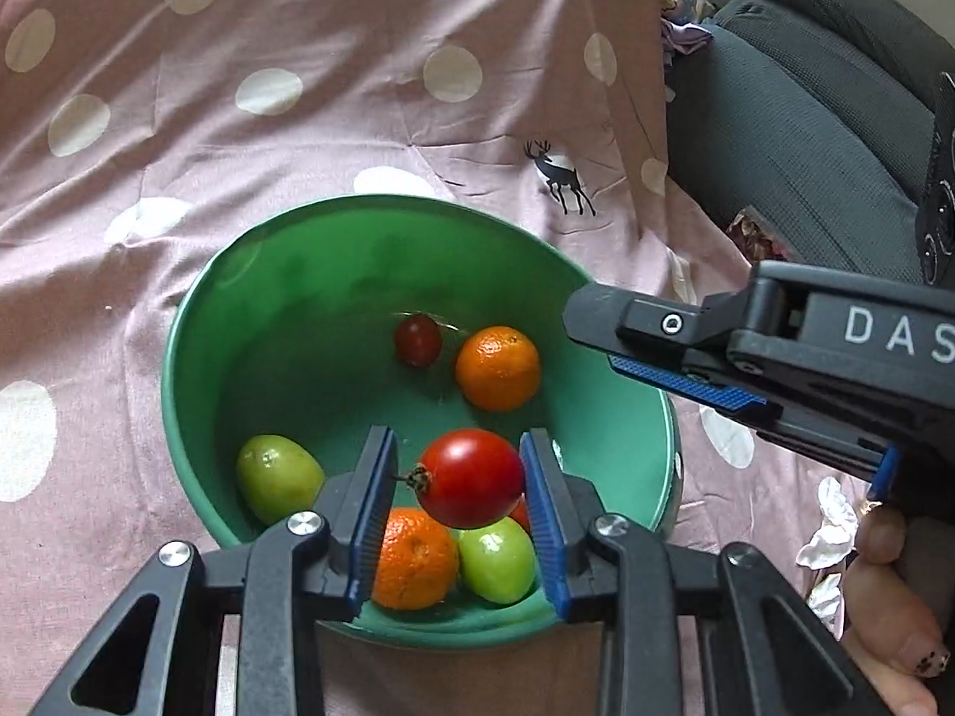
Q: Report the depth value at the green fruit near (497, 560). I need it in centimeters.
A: 15.8 centimeters
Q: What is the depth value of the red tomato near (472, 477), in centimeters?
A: 10.6 centimeters
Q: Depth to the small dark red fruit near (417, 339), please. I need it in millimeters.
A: 237 millimeters
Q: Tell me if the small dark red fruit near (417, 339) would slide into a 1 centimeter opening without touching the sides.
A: no
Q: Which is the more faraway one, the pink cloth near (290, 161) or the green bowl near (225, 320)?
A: the pink cloth
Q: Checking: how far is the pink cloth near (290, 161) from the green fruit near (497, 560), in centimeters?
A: 33.3 centimeters
